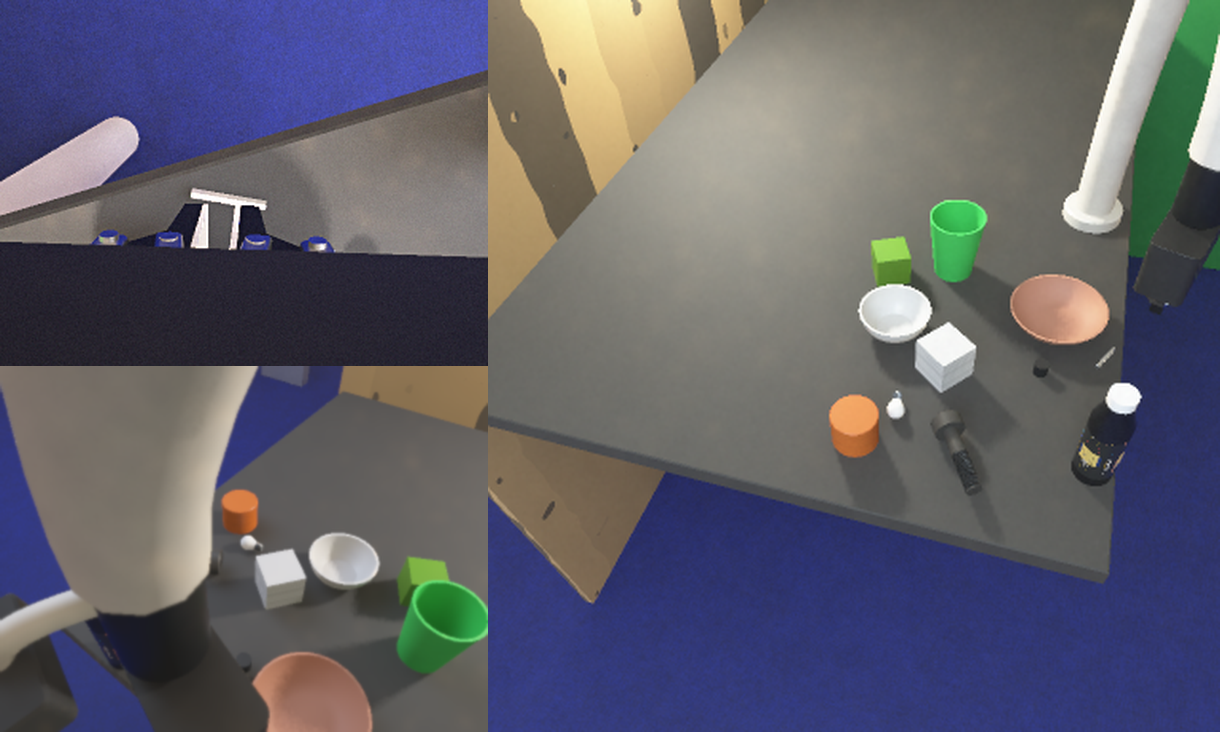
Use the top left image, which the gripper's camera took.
<question>what depth is the spot at 385,150 at
Roughly is fine.</question>
<answer>27 cm.</answer>
<question>how far away is the spot at 309,185 from the spot at 320,174
Roughly is fine.</question>
<answer>1 cm.</answer>
<question>Does the spot at 320,174 fall at a range of less than 10 cm from the camera?</question>
<answer>Nope.</answer>
<question>If I'm looking through this camera, how far away is the spot at 464,211? Roughly is fine.</question>
<answer>28 cm.</answer>
<question>Length of the straight line joining the spot at 385,150 and the spot at 464,211? Roughly is fine.</question>
<answer>6 cm.</answer>
<question>Depth estimate for the spot at 2,43, please. Roughly is fine.</question>
<answer>95 cm.</answer>
<question>Depth of the spot at 309,185 from the viewer? Roughly is fine.</question>
<answer>28 cm.</answer>
